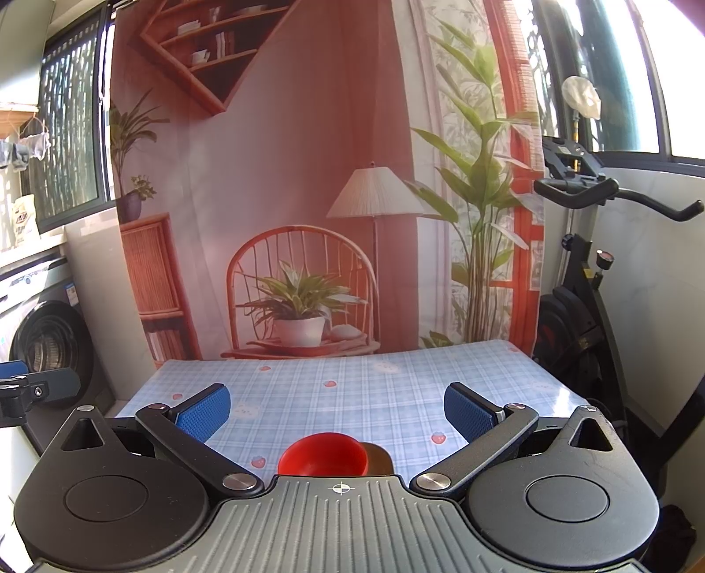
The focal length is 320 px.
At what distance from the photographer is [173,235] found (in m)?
0.834

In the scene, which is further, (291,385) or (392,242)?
(392,242)

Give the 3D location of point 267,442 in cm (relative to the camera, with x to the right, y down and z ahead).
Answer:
(-12.5, 23.8, 54.7)

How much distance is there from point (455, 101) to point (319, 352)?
2.597ft

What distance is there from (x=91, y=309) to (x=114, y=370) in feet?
1.196

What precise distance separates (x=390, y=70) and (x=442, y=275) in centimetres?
56.6

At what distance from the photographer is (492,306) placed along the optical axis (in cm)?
88.0

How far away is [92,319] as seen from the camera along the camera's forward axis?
138.9 centimetres

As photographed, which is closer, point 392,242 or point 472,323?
point 392,242

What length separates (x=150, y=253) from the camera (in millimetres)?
853

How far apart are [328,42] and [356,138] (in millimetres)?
287

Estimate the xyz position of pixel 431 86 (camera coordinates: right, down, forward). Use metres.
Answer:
(0.237, -0.565, 0.677)

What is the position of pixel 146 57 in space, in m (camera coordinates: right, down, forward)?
(-0.566, -0.744, 0.638)

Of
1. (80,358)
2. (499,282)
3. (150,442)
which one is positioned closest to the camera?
(150,442)

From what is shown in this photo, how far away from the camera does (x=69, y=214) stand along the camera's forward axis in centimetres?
127.0

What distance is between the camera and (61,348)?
122.6 centimetres

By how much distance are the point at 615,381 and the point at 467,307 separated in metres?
0.488

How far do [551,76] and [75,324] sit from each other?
251.8 centimetres

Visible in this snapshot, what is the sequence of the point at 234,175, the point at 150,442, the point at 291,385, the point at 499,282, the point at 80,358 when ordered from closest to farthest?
the point at 150,442
the point at 291,385
the point at 234,175
the point at 499,282
the point at 80,358

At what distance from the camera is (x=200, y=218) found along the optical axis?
819mm

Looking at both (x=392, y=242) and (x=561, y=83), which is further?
(x=561, y=83)

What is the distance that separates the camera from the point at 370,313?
0.913m

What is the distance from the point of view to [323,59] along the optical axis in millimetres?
659
